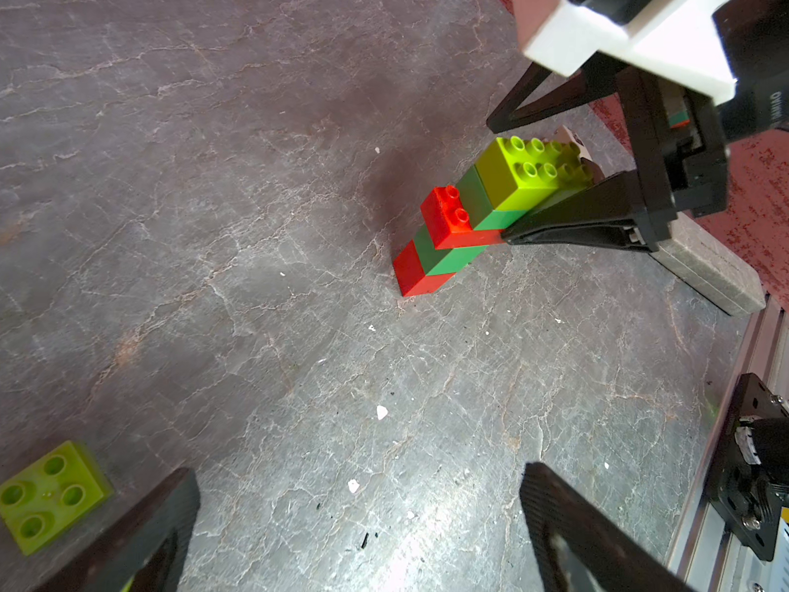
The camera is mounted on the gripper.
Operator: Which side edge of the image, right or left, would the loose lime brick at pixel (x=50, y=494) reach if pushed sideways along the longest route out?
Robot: right
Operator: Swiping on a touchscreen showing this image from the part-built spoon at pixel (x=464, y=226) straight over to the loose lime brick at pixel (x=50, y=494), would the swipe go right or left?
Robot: left
